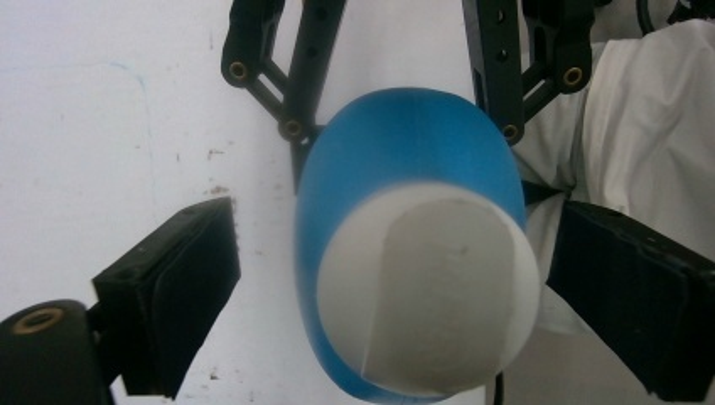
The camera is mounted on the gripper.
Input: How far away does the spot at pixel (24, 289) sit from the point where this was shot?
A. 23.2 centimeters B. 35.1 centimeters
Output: B
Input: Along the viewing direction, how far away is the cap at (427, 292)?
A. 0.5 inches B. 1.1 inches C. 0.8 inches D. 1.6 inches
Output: D
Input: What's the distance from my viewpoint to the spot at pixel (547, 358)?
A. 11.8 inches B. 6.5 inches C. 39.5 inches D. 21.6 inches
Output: C
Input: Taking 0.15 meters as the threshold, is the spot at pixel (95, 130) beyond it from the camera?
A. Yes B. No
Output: A
